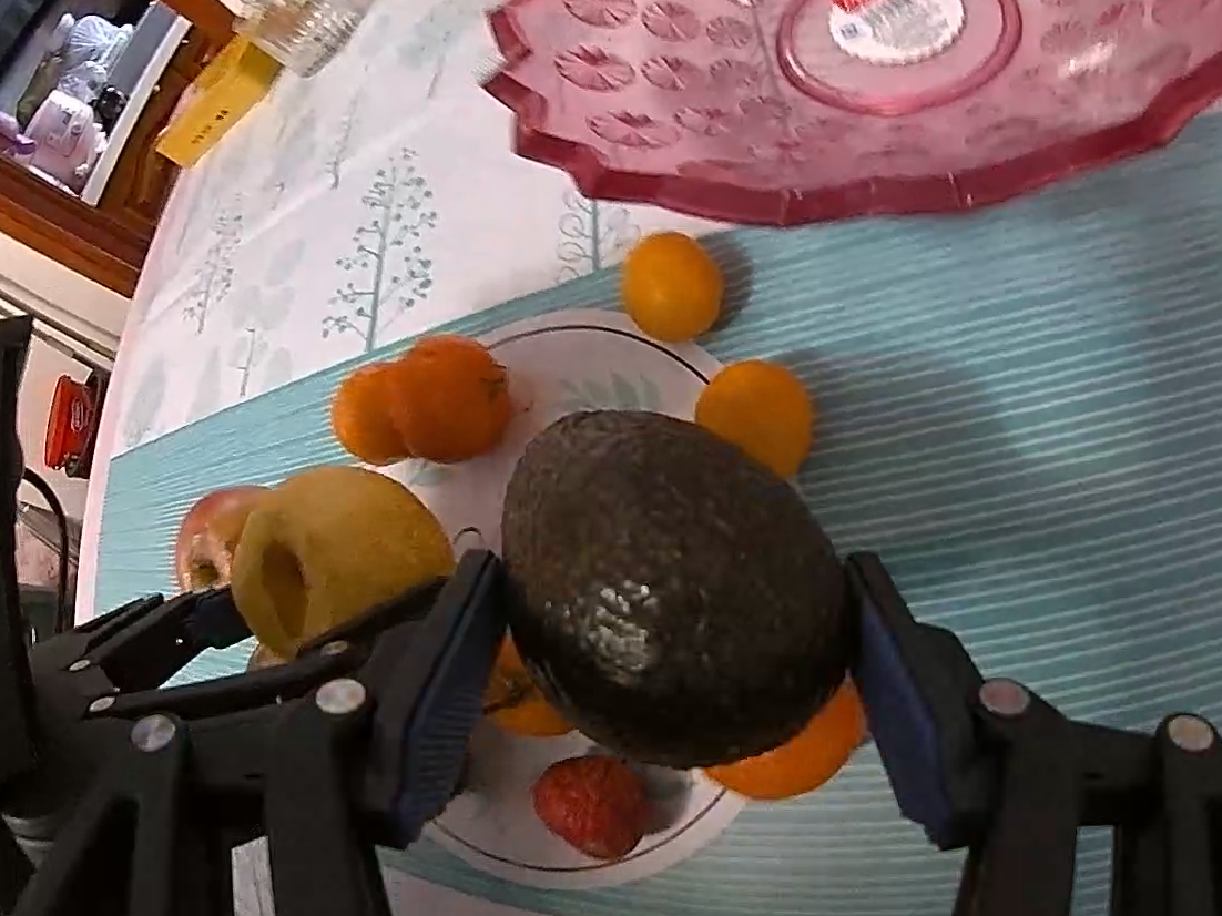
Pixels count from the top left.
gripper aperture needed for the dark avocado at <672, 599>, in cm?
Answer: about 5.2 cm
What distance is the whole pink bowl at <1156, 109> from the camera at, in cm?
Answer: about 10.4 cm
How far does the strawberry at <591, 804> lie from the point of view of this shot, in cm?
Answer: about 15.6 cm
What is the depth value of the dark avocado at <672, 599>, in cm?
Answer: about 8.8 cm
